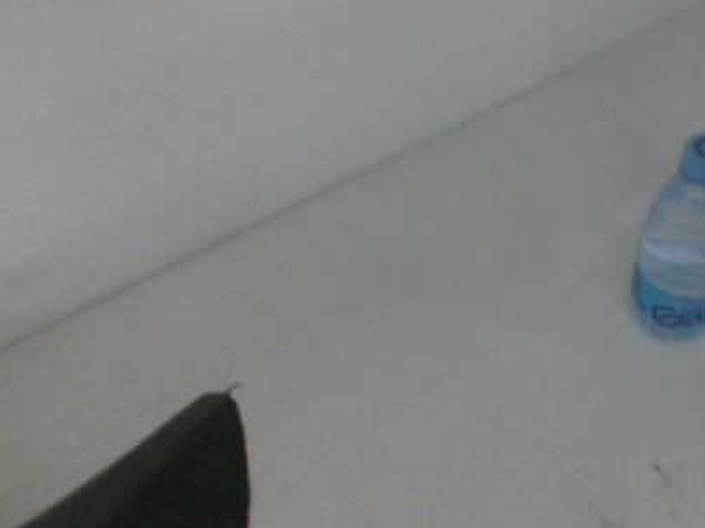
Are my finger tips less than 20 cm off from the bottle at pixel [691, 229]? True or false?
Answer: False.
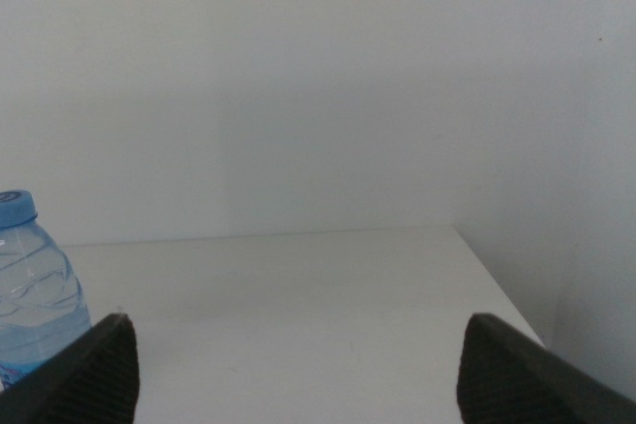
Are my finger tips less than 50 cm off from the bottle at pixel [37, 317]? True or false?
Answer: True.
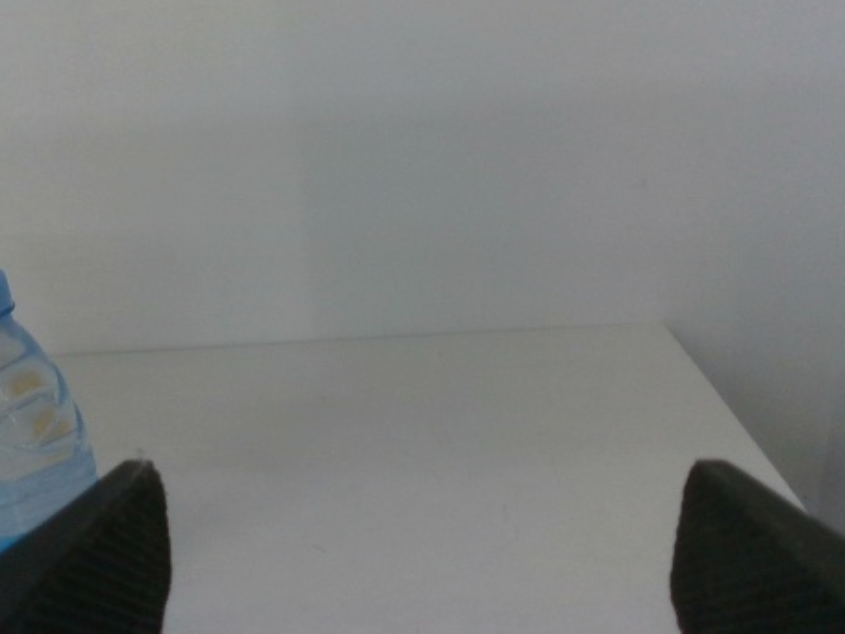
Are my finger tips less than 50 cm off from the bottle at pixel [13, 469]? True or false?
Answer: True.
